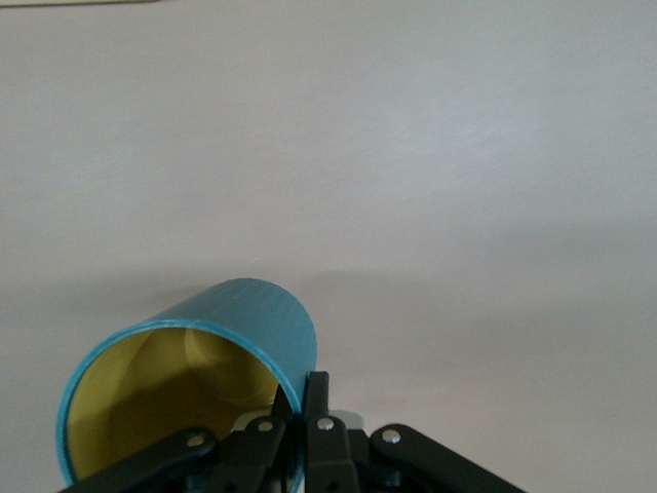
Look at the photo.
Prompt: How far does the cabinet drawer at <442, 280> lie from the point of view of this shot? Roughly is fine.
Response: I don't see the cabinet drawer anywhere in the frame.

Prompt: does the surface at <44, 331> sit further than 58 cm away from the lens
(yes/no)
Response: no

Prompt: Where along the depth axis is the surface at <638, 102>, counting from the camera? Roughly is fine.
Response: 29 cm

Prompt: Taking depth into account, what's the distance between the surface at <114, 407> and the cup at <245, 329>? Roughly is fine.
Response: 7 cm

